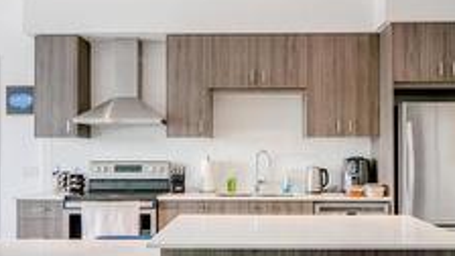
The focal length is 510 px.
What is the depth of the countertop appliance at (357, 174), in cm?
470.1
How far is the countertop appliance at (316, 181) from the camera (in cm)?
471.5
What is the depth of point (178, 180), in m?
4.867
